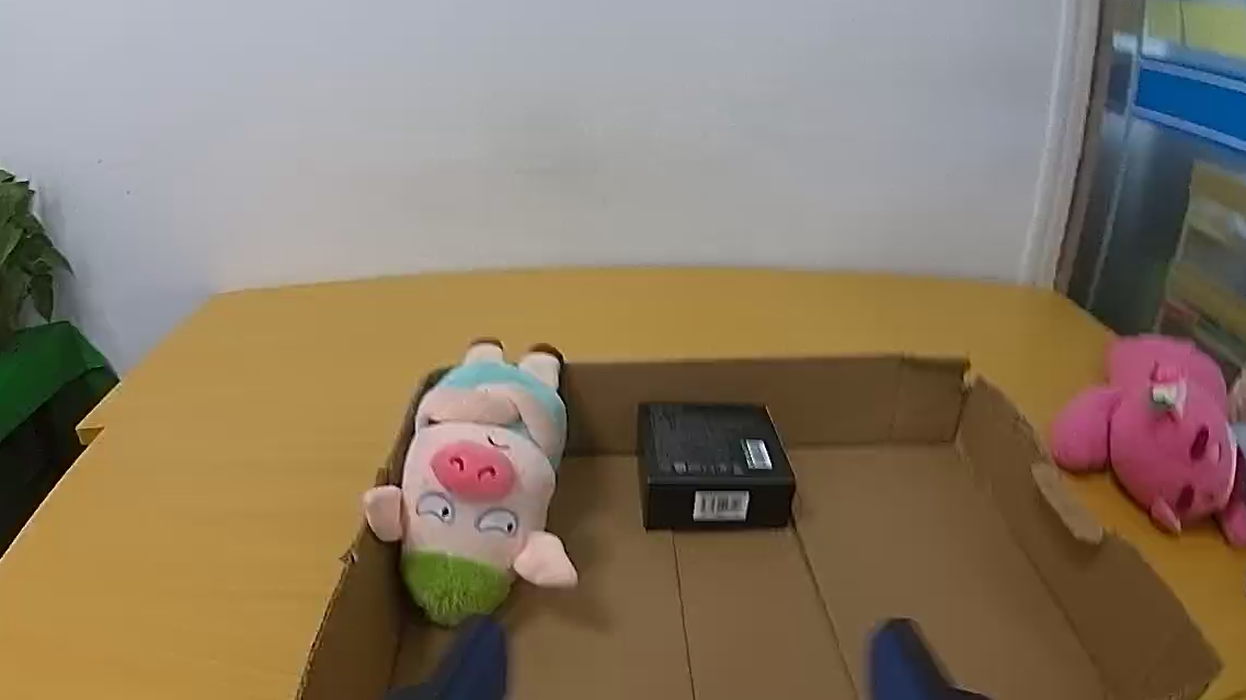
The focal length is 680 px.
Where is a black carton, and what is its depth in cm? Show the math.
Position in the image: (711, 465)
Endpoints: (638, 467), (791, 467)
Apparent size = 791 - 638 = 153 px
Real size ≈ 10.3 cm
Distance from the camera = focal length * real size / apparent size = 680 * 10.3 / 153 = 45.8 cm
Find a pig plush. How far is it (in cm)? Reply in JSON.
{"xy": [476, 475], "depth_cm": 33.9}
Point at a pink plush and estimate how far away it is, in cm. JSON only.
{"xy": [1155, 437], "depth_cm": 46.5}
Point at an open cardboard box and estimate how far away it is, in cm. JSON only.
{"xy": [1067, 596], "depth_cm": 39.6}
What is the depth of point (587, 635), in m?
0.372
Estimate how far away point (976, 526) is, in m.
0.473
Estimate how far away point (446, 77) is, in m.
0.742
